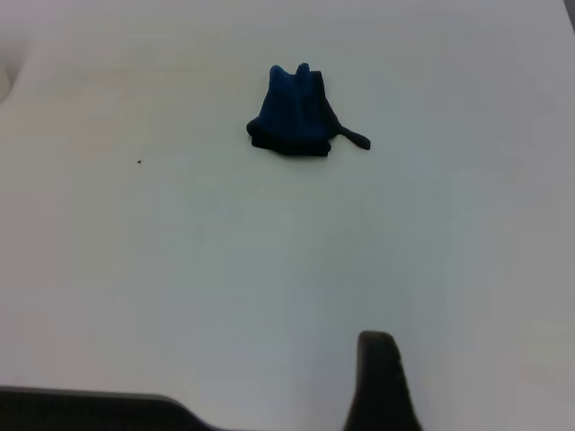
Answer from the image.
Report the depth value at the point at [79, 322]. Give it in centimeters. Reply in plain English.
50 cm from the camera.
Estimate how far from the lens the point at [399, 257] is. Give it in centimeters. Reply in plain English.
It's about 53 cm away.
checking depth order, the point at [564, 180] or the point at [139, 43] nearer the camera? Reply in plain English.
The point at [564, 180], it seems.
Which has the larger depth value, the point at [222, 98] or the point at [387, 260]? Reply in plain English.
Farther: the point at [222, 98]
How far away from the viewer does the point at [357, 129] sit in centimeters? Reply in plain English.
62 cm or so.
Let me check the distance from the point at [357, 129] to the point at [222, 98]. Give it in centimeters. Reply in plain English.
They're about 16 cm apart.
What distance is there between the point at [79, 322] and the point at [139, 43] in centimeters? Reply in plain English.
~37 cm
